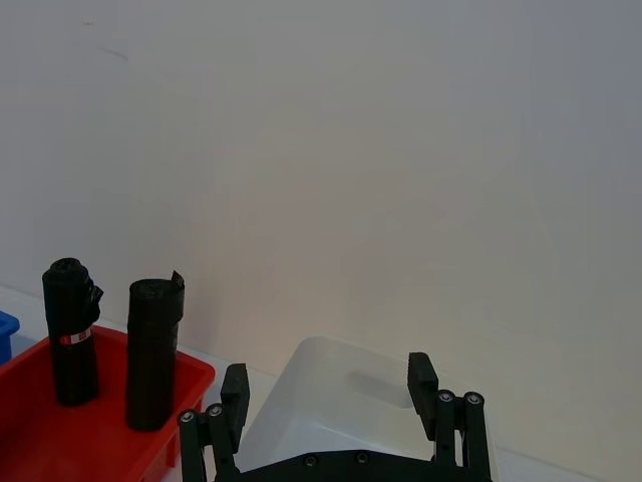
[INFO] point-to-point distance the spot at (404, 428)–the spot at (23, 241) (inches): 21.7
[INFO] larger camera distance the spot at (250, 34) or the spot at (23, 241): spot at (23, 241)
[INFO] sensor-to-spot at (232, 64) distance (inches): 15.6
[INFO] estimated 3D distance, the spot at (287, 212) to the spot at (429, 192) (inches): 6.0
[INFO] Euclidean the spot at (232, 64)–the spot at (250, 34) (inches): 1.3
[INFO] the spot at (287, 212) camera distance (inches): 17.2
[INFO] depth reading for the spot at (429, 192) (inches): 15.5
